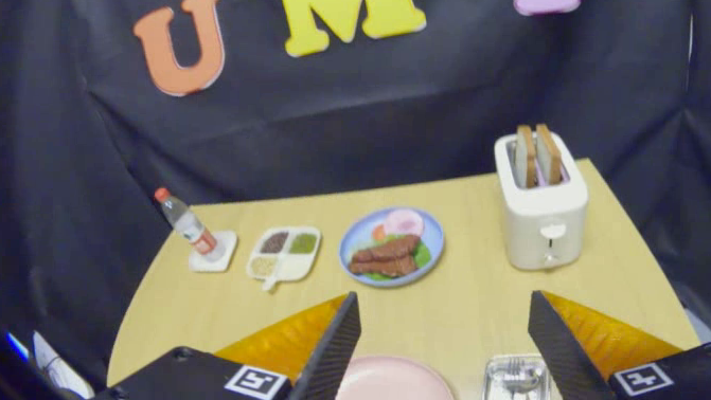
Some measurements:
Measured from the camera, the tabletop seen at x=454, y=305 is 52 cm away.
The point at x=667, y=186 appears at a camera distance of 77 cm.
From where the picture was taken, the point at x=163, y=146 is about 96 cm away.
